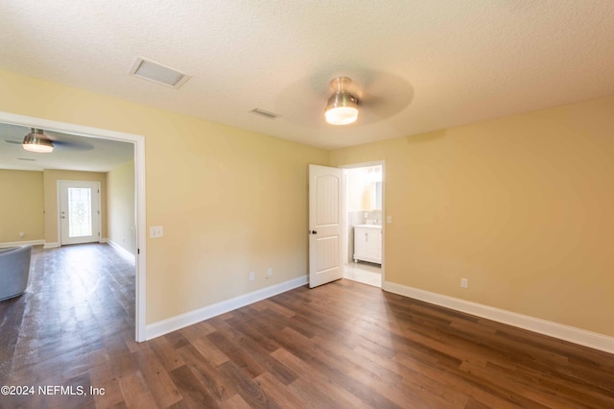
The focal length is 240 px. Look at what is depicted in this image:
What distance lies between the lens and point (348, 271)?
511cm

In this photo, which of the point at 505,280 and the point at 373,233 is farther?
the point at 373,233

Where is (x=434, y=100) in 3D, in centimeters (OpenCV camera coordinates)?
(127, -104, 241)

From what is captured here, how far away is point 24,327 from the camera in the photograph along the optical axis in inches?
108

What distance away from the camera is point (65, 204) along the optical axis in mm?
7688

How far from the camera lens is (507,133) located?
2861 millimetres

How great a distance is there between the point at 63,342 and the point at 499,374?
13.6 feet

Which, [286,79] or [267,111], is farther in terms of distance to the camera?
[267,111]

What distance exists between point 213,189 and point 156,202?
0.66 m

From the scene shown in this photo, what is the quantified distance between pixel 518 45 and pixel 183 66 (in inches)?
91.7

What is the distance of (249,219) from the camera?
11.6 ft

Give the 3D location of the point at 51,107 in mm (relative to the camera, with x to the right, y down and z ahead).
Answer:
(-2205, -840, 2082)

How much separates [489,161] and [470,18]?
218 centimetres

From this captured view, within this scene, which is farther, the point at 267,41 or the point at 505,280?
the point at 505,280

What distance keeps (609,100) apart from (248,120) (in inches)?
146

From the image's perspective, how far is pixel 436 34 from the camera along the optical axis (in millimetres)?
1476

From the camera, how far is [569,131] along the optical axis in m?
2.52

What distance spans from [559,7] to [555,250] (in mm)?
2448

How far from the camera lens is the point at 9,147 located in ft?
15.0

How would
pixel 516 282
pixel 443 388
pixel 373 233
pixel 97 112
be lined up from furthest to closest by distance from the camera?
pixel 373 233
pixel 516 282
pixel 97 112
pixel 443 388

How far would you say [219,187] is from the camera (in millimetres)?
3176

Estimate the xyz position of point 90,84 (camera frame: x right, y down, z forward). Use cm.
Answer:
(-189, -105, 211)

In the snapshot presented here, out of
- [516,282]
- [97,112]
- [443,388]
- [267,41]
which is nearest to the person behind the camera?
[267,41]
